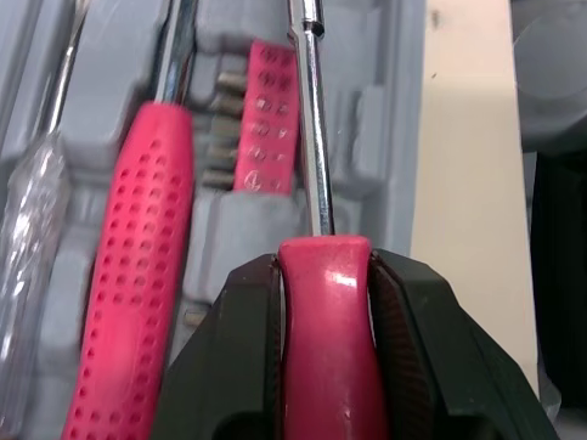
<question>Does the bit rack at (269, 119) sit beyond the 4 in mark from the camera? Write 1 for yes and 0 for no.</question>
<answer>1</answer>
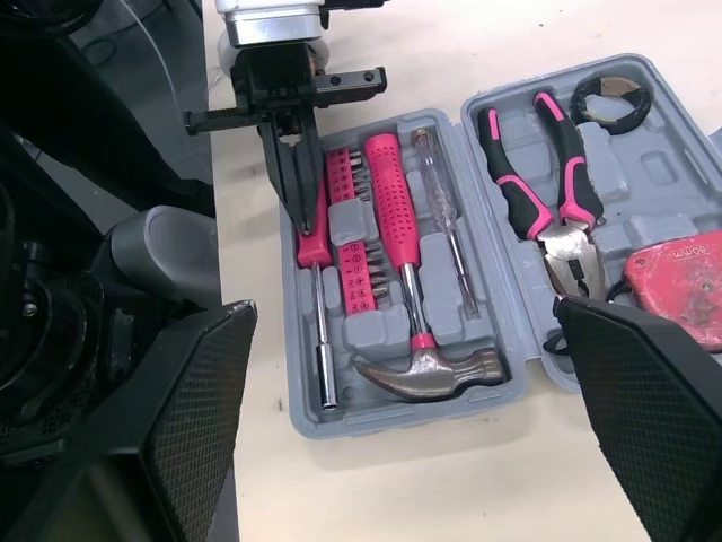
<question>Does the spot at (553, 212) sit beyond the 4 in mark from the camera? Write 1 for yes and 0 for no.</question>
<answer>1</answer>
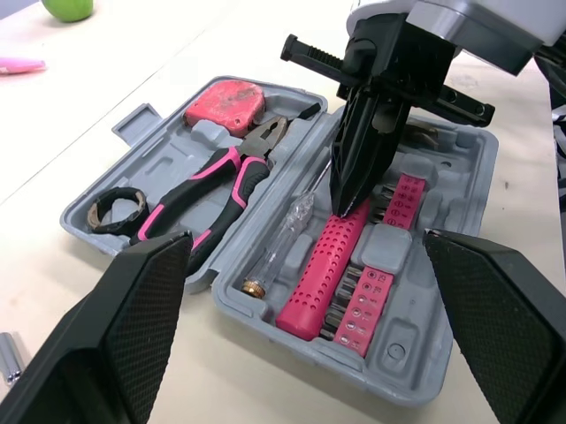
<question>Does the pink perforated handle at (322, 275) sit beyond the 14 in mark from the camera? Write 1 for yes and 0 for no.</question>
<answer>0</answer>
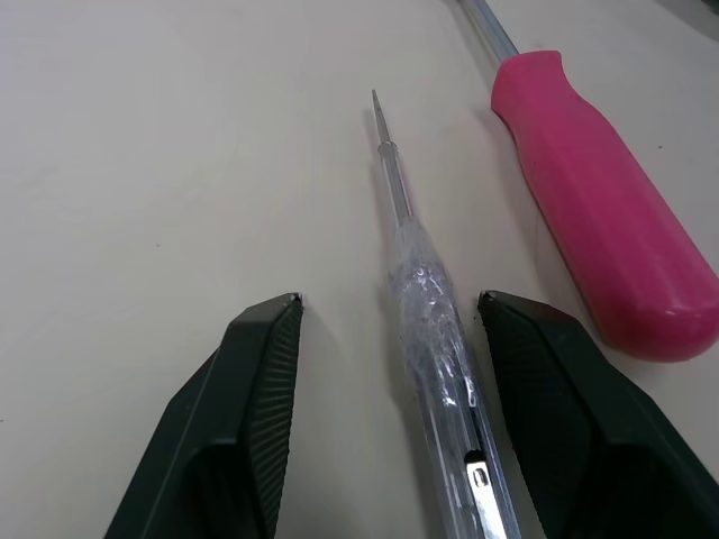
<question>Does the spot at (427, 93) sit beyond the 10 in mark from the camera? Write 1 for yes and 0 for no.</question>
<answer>0</answer>
